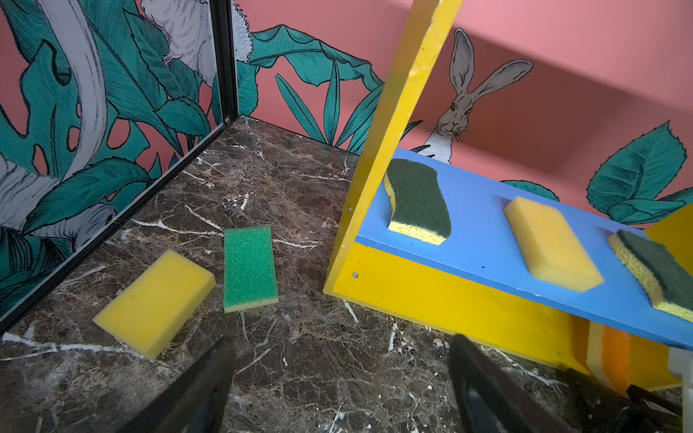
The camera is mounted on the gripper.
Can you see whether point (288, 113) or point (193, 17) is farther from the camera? Point (288, 113).
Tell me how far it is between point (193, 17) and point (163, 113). About 17.7 centimeters.
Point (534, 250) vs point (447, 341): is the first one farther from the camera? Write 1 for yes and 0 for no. 0
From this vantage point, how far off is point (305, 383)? About 29.1 centimeters.
